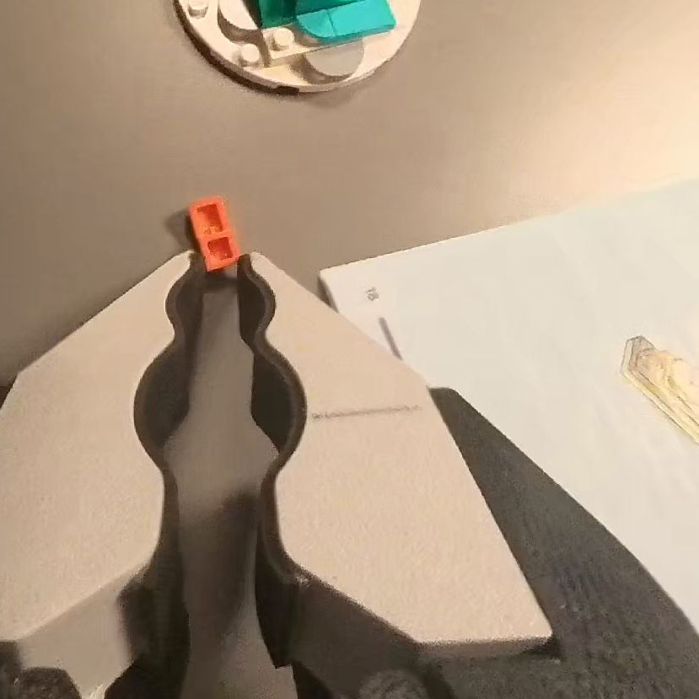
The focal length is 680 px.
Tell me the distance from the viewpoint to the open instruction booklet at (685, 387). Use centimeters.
Around 16.6 cm.

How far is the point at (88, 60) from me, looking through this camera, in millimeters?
Around 152 mm.

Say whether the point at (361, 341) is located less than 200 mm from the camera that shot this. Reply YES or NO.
YES.

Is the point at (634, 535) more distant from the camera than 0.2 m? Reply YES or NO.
NO.

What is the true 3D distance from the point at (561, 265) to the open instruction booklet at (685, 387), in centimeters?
Around 3.7 cm.

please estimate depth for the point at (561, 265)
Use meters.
Around 0.174 m.

